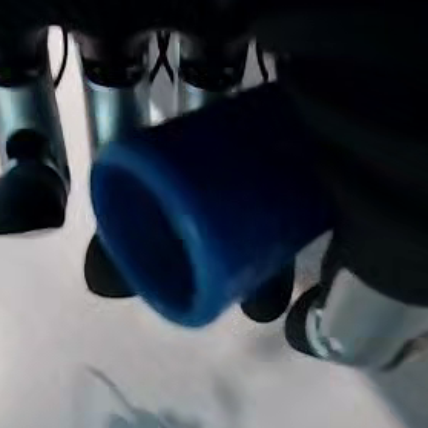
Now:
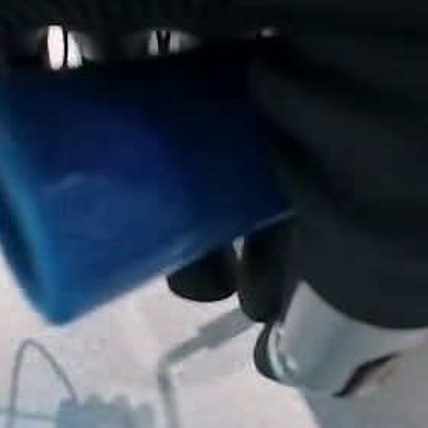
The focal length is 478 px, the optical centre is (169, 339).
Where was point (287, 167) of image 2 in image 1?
on the gripper
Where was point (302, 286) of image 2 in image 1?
on the gripper
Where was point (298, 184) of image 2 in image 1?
on the gripper
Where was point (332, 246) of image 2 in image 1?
on the gripper
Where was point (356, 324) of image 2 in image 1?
on the gripper
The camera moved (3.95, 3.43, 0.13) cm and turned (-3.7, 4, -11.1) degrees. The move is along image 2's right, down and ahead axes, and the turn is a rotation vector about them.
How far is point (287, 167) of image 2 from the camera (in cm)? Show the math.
Same point in image 1: it moves with the camera, so can't triangulate
Depth ≈ 6.3 cm
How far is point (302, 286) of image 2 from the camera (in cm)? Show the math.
Same point in image 1: it moves with the camera, so can't triangulate
Depth ≈ 7.0 cm
